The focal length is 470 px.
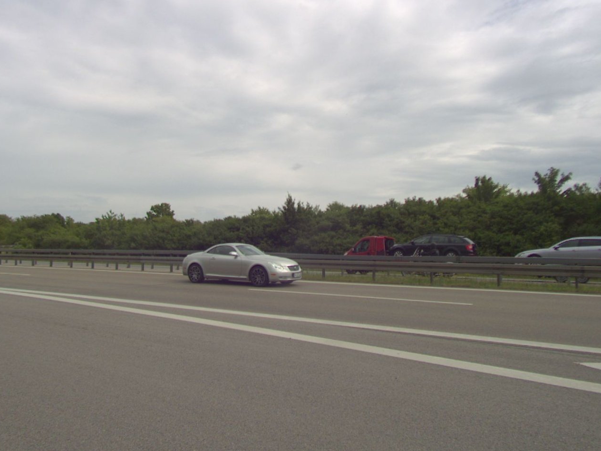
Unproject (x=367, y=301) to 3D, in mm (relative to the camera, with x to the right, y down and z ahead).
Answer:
(1548, 1746, 11358)

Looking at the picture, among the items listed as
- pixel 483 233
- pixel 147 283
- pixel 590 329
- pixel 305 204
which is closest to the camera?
pixel 590 329

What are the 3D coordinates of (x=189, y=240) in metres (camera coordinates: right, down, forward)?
(-11.28, 1.51, 46.83)

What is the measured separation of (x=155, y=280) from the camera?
1792cm

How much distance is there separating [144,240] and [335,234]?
2238 cm

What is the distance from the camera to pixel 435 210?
37.9 metres

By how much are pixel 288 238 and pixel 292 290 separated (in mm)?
27085

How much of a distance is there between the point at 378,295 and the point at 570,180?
2738cm

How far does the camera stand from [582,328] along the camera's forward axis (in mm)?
7892

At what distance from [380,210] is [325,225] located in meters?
4.50

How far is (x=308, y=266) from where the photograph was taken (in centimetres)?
2170

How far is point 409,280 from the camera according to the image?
1686 cm

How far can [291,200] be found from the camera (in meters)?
42.0

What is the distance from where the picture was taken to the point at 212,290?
13.6 m

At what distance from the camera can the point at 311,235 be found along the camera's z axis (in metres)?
40.8

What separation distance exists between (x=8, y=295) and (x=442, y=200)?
3201 cm

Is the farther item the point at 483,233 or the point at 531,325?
the point at 483,233

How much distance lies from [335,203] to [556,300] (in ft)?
160

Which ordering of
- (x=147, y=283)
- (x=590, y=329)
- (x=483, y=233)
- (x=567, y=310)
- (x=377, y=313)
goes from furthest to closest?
(x=483, y=233) > (x=147, y=283) > (x=567, y=310) > (x=377, y=313) > (x=590, y=329)

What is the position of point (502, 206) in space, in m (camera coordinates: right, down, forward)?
(14.22, -1.28, 35.48)

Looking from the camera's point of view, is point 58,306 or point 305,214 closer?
point 58,306

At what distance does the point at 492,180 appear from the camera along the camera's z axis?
3864 cm

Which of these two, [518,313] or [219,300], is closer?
[518,313]
